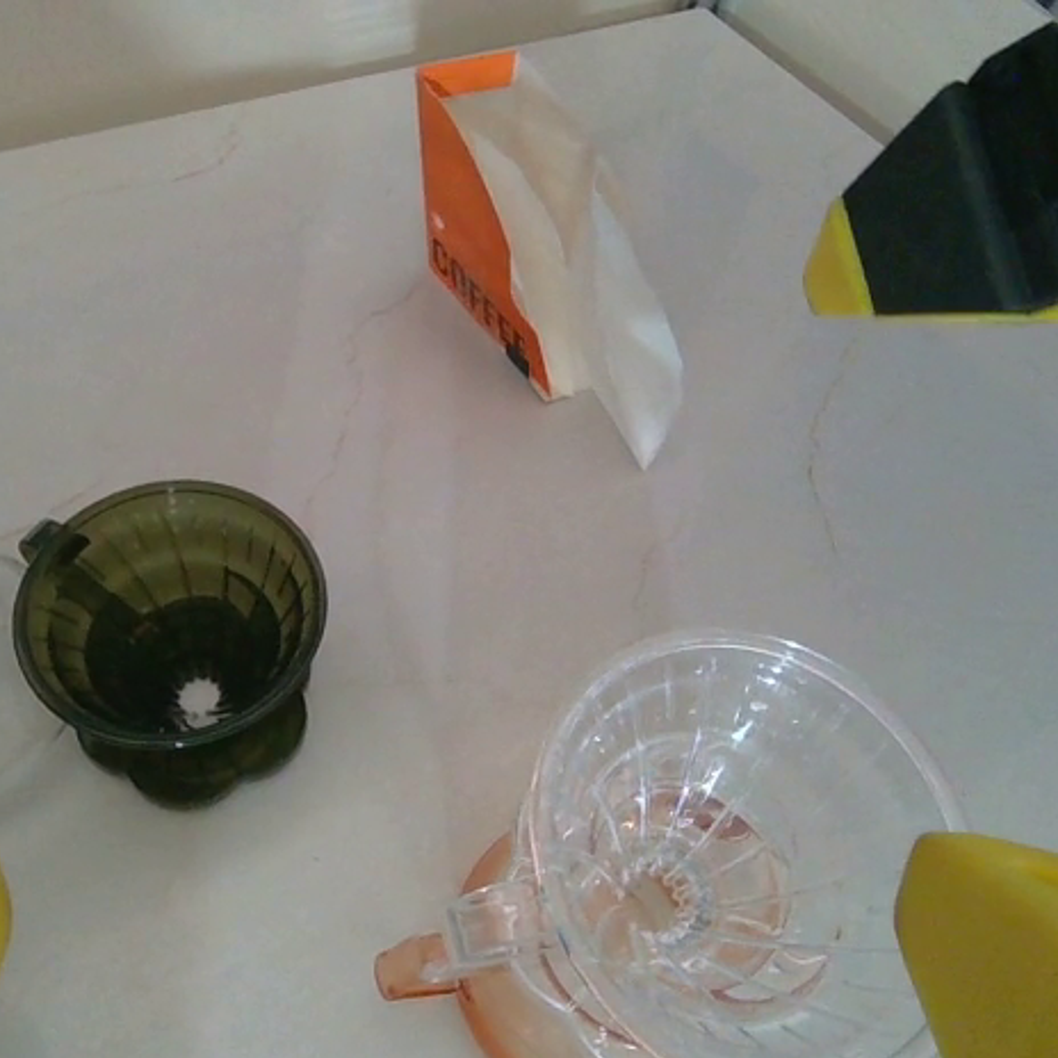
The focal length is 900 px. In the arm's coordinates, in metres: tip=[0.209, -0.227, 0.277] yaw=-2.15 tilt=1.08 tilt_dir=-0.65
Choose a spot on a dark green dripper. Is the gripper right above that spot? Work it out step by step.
Dark green dripper: pixel (176, 628)
Going straight down, the gripper lands: below the image
Error right in the image ≈ -0.085 m
Error up in the image ≈ 0.164 m
Image right, in the arm's axes = (cos(yaw), sin(yaw)) = (cos(-2.15), sin(-2.15)) = (-0.547, -0.837)
Image up, in the arm's axes = (-sin(yaw), cos(yaw)) = (0.837, -0.547)
Move = error right × image right + error up × image up = -0.085 × (-0.547, -0.837) + 0.164 × (0.837, -0.547) = (0.184, -0.019) m
Goal = tip + move = (0.209, -0.227) + (0.184, -0.019) = (0.393, -0.246) m
Distance to move = √(0.184² + (-0.019)²) = 0.185 m
Lined up (within 0.02 m)? 0.185 ≥ 0.02, so no
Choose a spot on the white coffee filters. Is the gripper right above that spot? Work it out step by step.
White coffee filters: pixel (587, 286)
Going straight down, the gripper lands: below the image
Error right in the image ≈ 0.089 m
Error up in the image ≈ 0.327 m
Image right, in the arm's axes = (cos(yaw), sin(yaw)) = (cos(-2.15), sin(-2.15)) = (-0.547, -0.837)
Image up, in the arm's axes = (-sin(yaw), cos(yaw)) = (0.837, -0.547)
Move = error right × image right + error up × image up = 0.089 × (-0.547, -0.837) + 0.327 × (0.837, -0.547) = (0.225, -0.253) m
Goal = tip + move = (0.209, -0.227) + (0.225, -0.253) = (0.434, -0.480) m
Distance to move = √(0.225² + (-0.253)²) = 0.339 m
Lined up (within 0.02 m)? 0.339 ≥ 0.02, so no
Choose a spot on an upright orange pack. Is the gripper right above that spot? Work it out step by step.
Upright orange pack: pixel (473, 217)
Going straight down, the gripper lands: below the image
Error right in the image ≈ 0.035 m
Error up in the image ≈ 0.379 m
Image right, in the arm's axes = (cos(yaw), sin(yaw)) = (cos(-2.15), sin(-2.15)) = (-0.547, -0.837)
Image up, in the arm's axes = (-sin(yaw), cos(yaw)) = (0.837, -0.547)
Move = error right × image right + error up × image up = 0.035 × (-0.547, -0.837) + 0.379 × (0.837, -0.547) = (0.298, -0.237) m
Goal = tip + move = (0.209, -0.227) + (0.298, -0.237) = (0.507, -0.464) m
Distance to move = √(0.298² + (-0.237)²) = 0.381 m
Lined up (within 0.02 m)? 0.381 ≥ 0.02, so no
